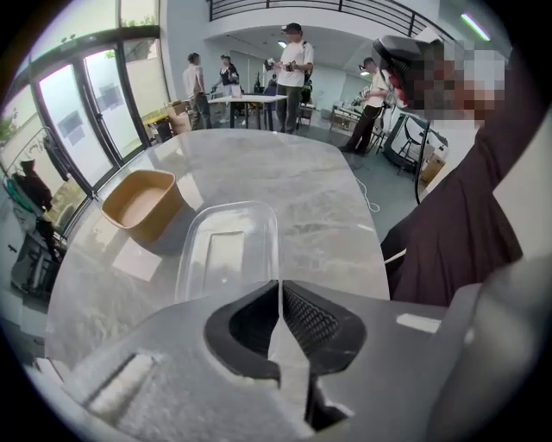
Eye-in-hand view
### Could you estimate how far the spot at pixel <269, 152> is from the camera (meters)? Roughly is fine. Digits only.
0.32

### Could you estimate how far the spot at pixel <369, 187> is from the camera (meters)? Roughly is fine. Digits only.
1.57

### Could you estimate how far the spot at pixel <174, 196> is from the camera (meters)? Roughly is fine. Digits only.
0.17

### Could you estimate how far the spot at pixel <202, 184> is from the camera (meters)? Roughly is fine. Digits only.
0.23

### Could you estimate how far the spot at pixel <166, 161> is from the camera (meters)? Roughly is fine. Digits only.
0.28

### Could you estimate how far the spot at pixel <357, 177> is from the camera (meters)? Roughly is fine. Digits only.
1.69

